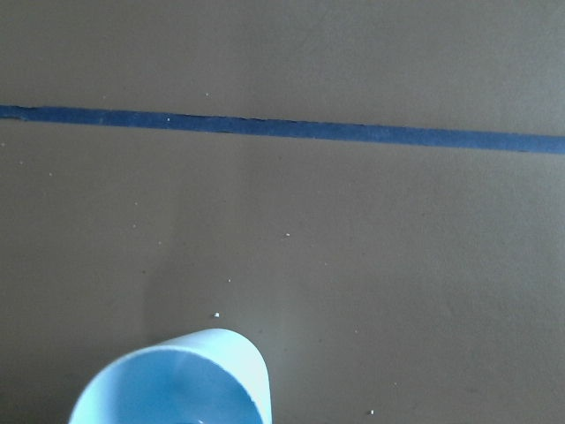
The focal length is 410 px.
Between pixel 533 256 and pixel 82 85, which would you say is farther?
pixel 82 85

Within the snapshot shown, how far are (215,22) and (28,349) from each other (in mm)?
222

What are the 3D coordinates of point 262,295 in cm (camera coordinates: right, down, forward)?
(-1.2, 4.8, 23.1)

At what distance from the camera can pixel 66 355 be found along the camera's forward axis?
235 mm

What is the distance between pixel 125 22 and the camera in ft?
0.817

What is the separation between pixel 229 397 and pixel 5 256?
0.512ft

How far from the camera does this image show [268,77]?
0.241 metres

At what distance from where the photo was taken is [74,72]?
0.249m

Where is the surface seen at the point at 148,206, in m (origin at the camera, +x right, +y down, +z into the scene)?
(-0.079, -0.003, 0.239)

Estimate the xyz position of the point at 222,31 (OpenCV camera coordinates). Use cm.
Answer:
(-3.6, -10.8, 24.5)

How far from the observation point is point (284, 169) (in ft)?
0.775

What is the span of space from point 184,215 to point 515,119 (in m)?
0.197

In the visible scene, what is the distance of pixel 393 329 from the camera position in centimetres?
22.6

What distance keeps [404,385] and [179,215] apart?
15.8 centimetres

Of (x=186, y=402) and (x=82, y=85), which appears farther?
(x=82, y=85)

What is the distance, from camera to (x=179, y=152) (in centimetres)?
24.1

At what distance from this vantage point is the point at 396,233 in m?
0.230

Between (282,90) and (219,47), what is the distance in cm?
4.7

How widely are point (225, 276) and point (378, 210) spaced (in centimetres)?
9.5

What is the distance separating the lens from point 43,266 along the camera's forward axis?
0.240 m
